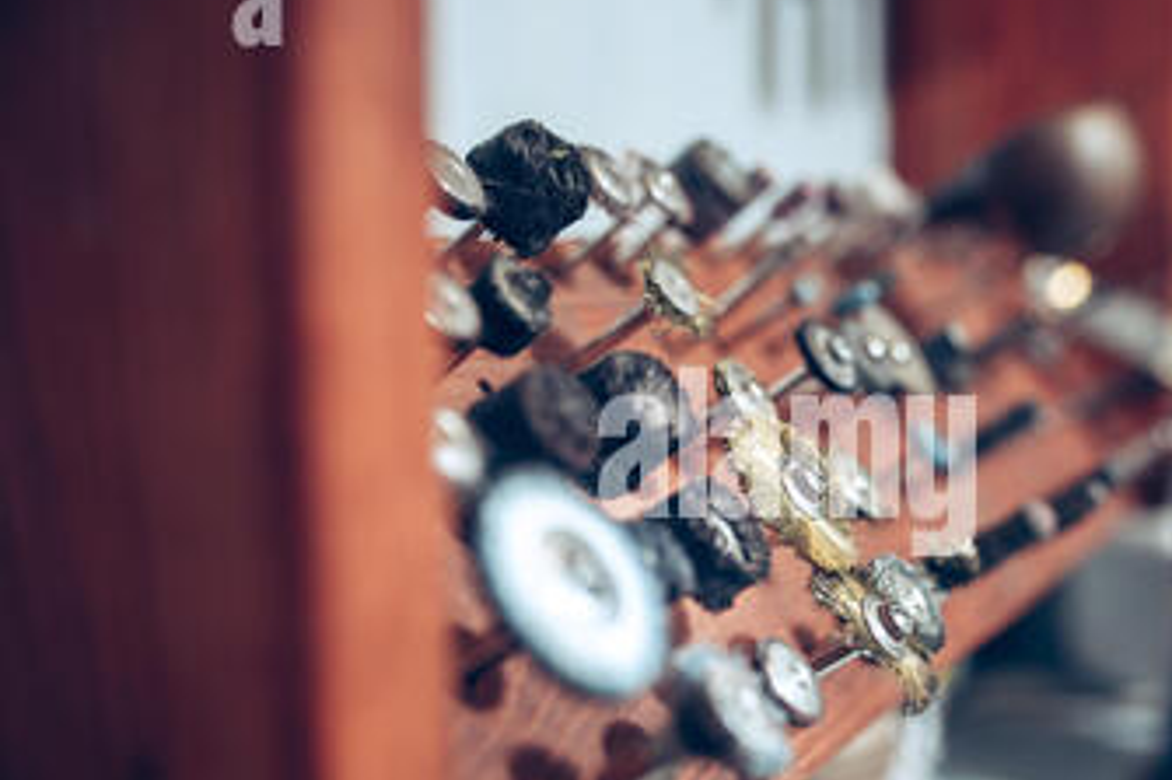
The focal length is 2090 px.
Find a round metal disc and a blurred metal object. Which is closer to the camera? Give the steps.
Round metal disc: at (572, 585), depth ≈ 17.6 cm
Blurred metal object: at (1054, 183), depth ≈ 36.8 cm
Compare the depths: 17.6 < 36.8
Answer: round metal disc
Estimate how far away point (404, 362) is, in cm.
15.5
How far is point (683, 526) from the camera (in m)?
0.192
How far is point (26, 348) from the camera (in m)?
0.160
